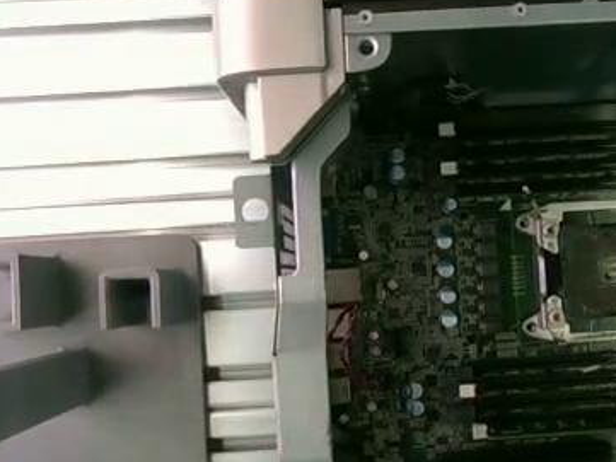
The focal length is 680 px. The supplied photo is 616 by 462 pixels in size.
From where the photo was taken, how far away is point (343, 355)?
1.131ft

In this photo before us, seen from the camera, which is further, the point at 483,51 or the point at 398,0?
the point at 483,51

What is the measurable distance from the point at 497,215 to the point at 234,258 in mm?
147

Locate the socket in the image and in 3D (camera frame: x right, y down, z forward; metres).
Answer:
(610, 266), at (0.161, 0.019, 0.348)

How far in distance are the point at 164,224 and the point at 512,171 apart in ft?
0.639

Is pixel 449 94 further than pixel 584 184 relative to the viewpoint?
No

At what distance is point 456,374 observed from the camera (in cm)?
35.1

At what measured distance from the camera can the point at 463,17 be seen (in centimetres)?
21.4

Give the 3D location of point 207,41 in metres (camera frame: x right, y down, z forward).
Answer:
(-0.056, -0.108, 0.396)

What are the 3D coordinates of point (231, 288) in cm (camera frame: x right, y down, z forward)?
(-4.2, 3.3, 38.6)

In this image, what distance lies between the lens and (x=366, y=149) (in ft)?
1.196

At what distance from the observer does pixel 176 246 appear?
1.263 feet

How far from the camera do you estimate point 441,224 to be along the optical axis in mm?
358

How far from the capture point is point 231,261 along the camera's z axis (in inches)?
15.23

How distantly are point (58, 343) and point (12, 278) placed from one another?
53 mm

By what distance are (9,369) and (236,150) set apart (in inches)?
6.41

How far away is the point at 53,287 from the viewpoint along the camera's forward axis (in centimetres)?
38.2

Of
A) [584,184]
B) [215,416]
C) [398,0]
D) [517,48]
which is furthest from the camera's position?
[215,416]
